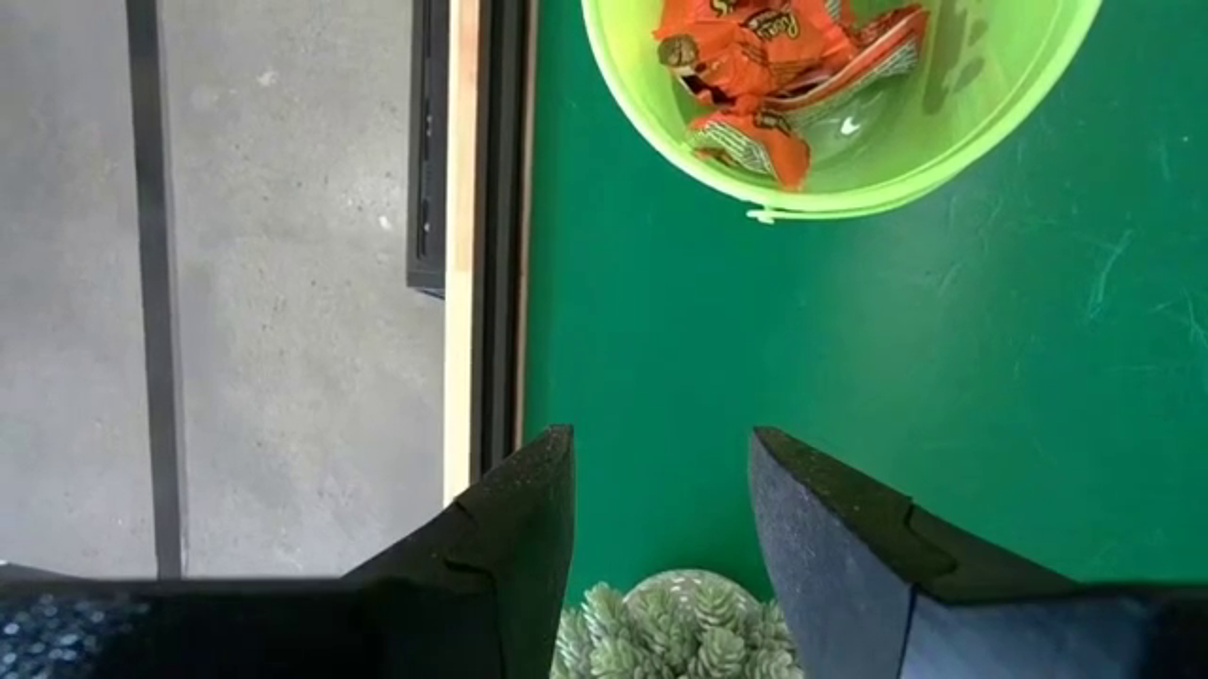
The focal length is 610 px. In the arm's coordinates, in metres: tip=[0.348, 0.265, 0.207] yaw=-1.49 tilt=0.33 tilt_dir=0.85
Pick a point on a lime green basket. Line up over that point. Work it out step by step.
Lime green basket: pixel (1005, 46)
Spot straight below the gripper: (726, 336)
Gap right in the picture ≈ 0.095 m
Gap up in the picture ≈ 0.108 m
Picture right, in the arm's axes = (cos(yaw), sin(yaw)) = (cos(-1.49), sin(-1.49)) = (0.081, -0.997)
Picture up, in the arm's axes = (-sin(yaw), cos(yaw)) = (0.997, 0.081)
Move = gap right * picture right + gap up * picture up = 0.095 * (0.081, -0.997) + 0.108 * (0.997, 0.081) = (0.115, -0.086) m
Goal = tip + move = (0.348, 0.265) + (0.115, -0.086) = (0.463, 0.179) m
Length of the move = sqrt(0.115^2 + (-0.086)^2) = 0.144 m
Lined up already (within 0.02 m)? 0.144 >= 0.02, so no
